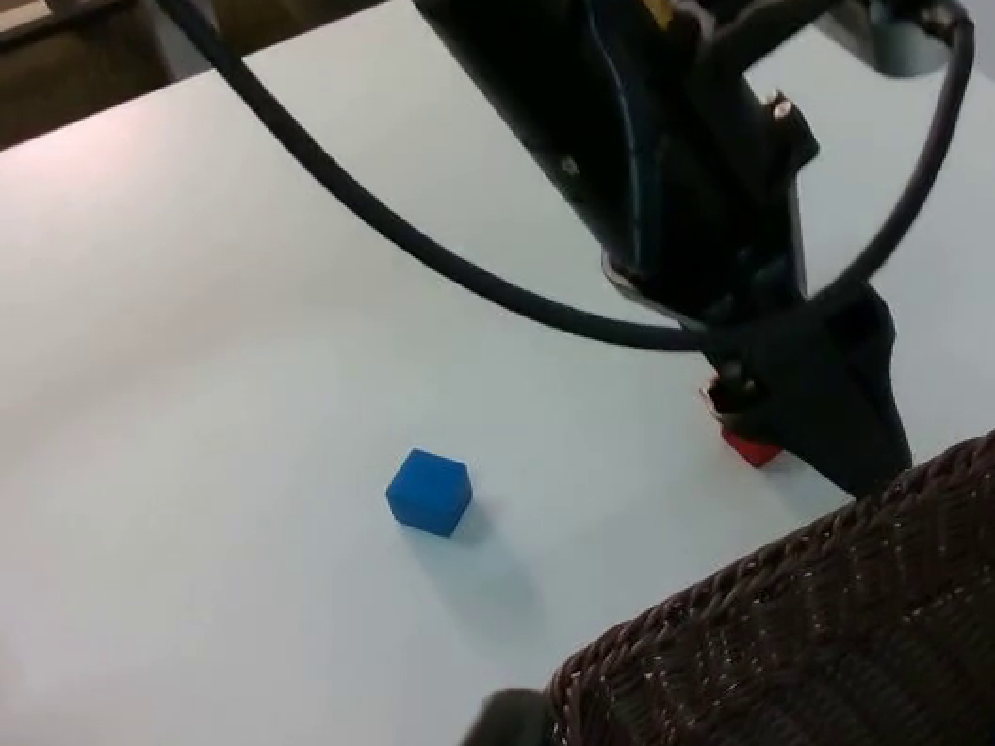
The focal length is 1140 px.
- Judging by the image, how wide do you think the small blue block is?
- 38 mm
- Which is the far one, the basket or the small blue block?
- the small blue block
